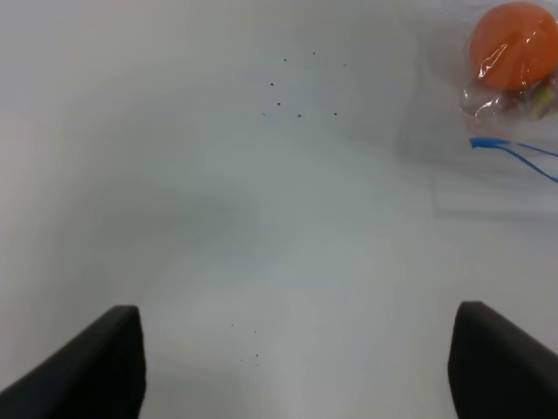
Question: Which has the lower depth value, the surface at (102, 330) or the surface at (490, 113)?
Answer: The surface at (102, 330)

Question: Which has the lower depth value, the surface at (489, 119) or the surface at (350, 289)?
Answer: The surface at (350, 289)

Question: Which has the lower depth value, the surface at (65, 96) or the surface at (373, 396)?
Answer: The surface at (373, 396)

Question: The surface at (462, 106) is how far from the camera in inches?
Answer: 18.9 inches

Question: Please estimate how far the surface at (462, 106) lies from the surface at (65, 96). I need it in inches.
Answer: 13.8 inches

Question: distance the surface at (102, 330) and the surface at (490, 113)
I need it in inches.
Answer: 17.4 inches

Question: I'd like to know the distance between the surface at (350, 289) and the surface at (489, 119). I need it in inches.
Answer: 8.2 inches

